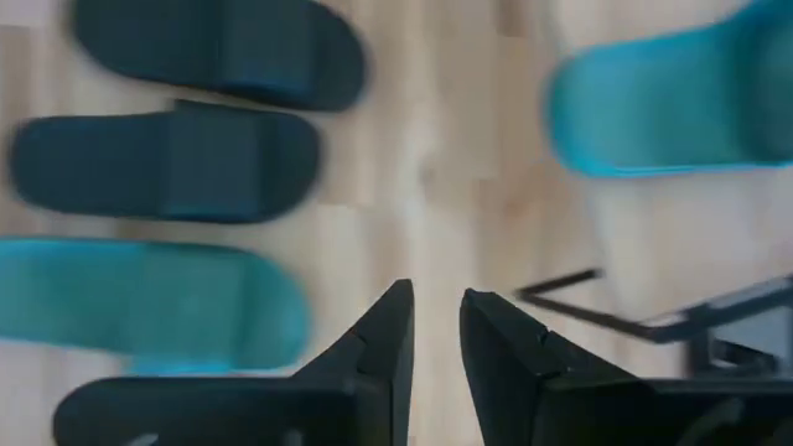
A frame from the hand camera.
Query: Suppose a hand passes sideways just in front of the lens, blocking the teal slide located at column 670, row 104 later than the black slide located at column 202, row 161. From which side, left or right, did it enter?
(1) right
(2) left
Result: 2
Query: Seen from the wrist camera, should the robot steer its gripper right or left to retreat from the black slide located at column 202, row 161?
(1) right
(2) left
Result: 1
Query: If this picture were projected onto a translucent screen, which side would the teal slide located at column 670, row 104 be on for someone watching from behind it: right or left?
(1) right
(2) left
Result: 2
